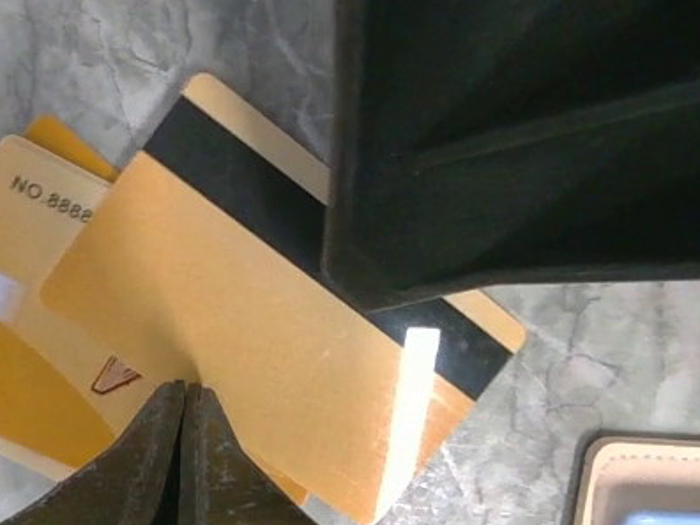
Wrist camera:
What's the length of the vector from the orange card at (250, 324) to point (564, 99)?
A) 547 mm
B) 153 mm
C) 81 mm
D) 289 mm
C
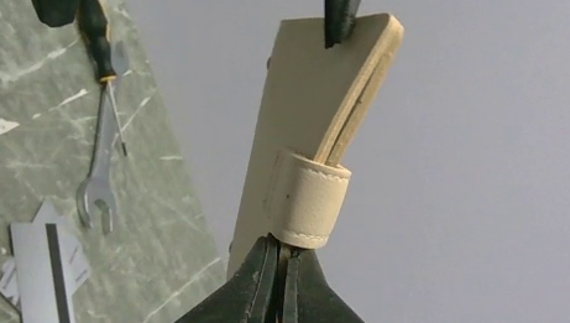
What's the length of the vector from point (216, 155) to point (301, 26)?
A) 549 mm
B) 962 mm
A
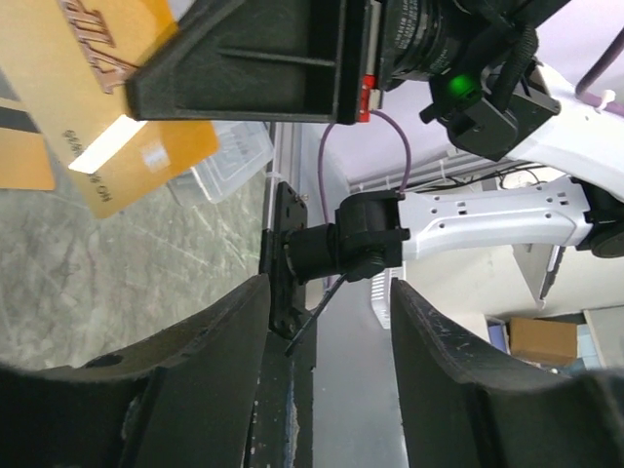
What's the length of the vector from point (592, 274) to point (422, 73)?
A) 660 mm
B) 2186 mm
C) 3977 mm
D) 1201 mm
B
